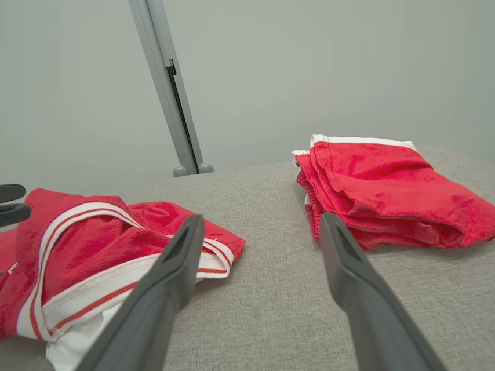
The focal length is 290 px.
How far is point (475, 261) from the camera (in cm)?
21.4
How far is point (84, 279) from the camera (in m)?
0.179
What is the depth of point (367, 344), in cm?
6.6
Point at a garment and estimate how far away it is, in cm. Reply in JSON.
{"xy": [448, 213], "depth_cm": 22.0}
